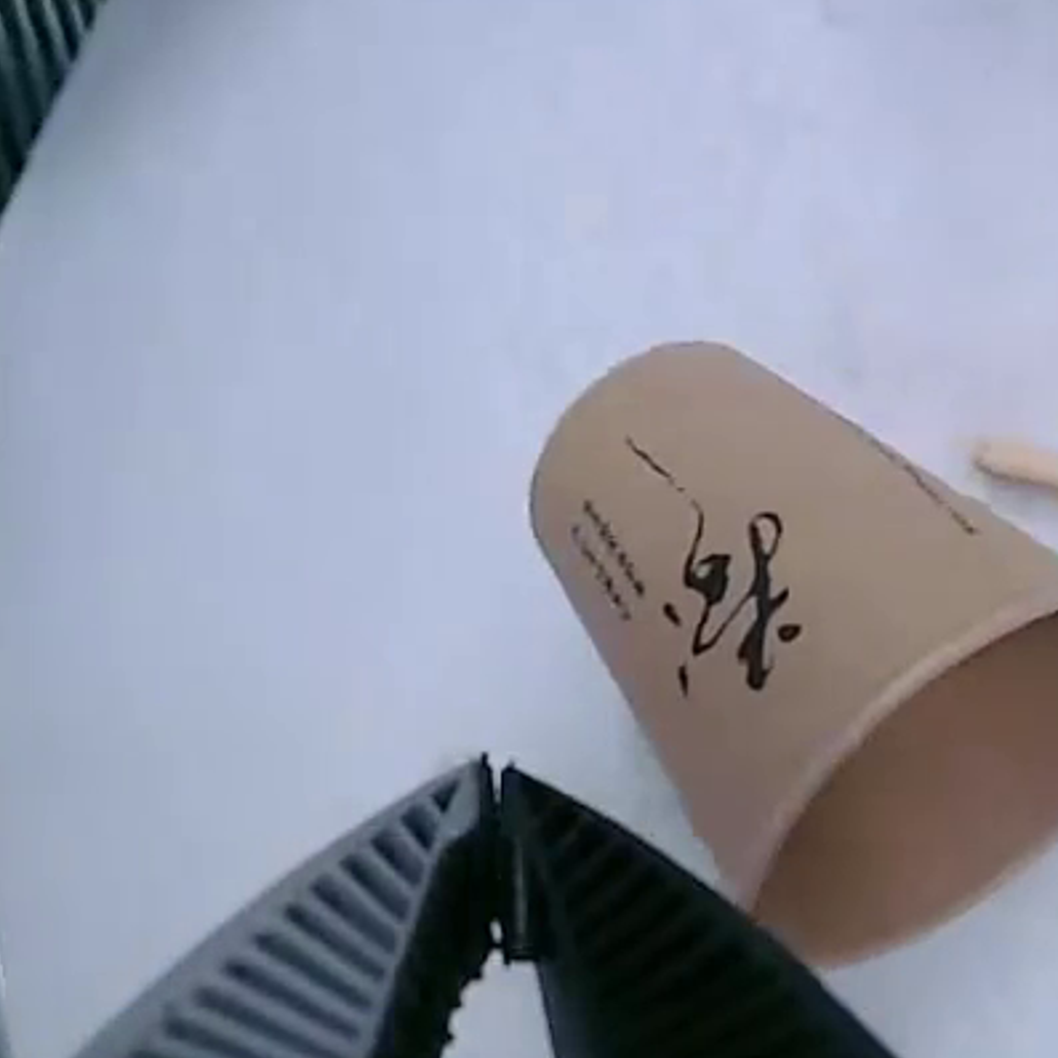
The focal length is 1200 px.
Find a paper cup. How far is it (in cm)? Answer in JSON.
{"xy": [880, 688], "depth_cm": 13.0}
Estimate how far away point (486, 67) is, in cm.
30.1
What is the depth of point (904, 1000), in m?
0.216
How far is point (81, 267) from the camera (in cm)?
47.0
